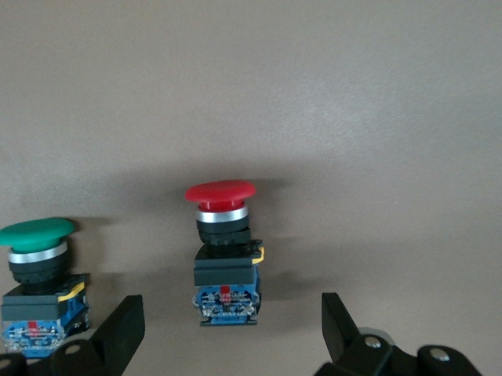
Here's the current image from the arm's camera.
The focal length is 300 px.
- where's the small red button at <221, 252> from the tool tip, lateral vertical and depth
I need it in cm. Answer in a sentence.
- Move the gripper 0.7 cm to the left, 2.2 cm up and 1.4 cm forward.
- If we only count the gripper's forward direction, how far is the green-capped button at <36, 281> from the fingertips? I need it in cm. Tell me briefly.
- Approx. 1.5 cm.
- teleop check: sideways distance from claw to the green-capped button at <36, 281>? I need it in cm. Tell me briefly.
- Probably 11.7 cm to the left.
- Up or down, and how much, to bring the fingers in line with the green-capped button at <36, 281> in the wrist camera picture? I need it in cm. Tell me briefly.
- Looks like 0.4 cm up.
